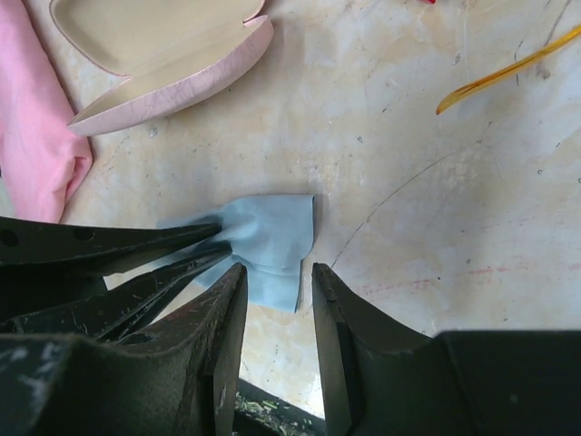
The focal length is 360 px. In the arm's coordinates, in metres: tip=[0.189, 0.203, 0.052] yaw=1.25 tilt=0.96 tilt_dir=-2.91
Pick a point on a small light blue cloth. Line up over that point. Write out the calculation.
Small light blue cloth: pixel (267, 229)
Where the gripper would land: (332, 253)
Error right in the picture ~ -0.038 m
Error up in the picture ~ 0.010 m
Picture right, in the arm's axes = (cos(yaw), sin(yaw)) = (cos(1.25), sin(1.25)) = (0.315, 0.949)
Picture up, in the arm's axes = (-sin(yaw), cos(yaw)) = (-0.949, 0.315)
Move = error right * picture right + error up * picture up = -0.038 * (0.315, 0.949) + 0.010 * (-0.949, 0.315) = (-0.021, -0.033) m
Goal = tip + move = (0.189, 0.203) + (-0.021, -0.033) = (0.168, 0.170) m
Distance to move = sqrt((-0.021)**2 + (-0.033)**2) = 0.039 m
Lined up before moving (within 0.02 m)? 0.039 >= 0.02, so no
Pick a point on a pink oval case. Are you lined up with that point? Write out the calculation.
Pink oval case: pixel (180, 50)
Where the gripper would land: (332, 253)
Error right in the picture ~ -0.103 m
Error up in the picture ~ 0.119 m
Picture right, in the arm's axes = (cos(yaw), sin(yaw)) = (cos(1.25), sin(1.25)) = (0.315, 0.949)
Picture up, in the arm's axes = (-sin(yaw), cos(yaw)) = (-0.949, 0.315)
Move = error right * picture right + error up * picture up = -0.103 * (0.315, 0.949) + 0.119 * (-0.949, 0.315) = (-0.145, -0.060) m
Goal = tip + move = (0.189, 0.203) + (-0.145, -0.060) = (0.044, 0.143) m
Distance to move = sqrt((-0.145)**2 + (-0.060)**2) = 0.157 m
Lined up (within 0.02 m)? 0.157 >= 0.02, so no
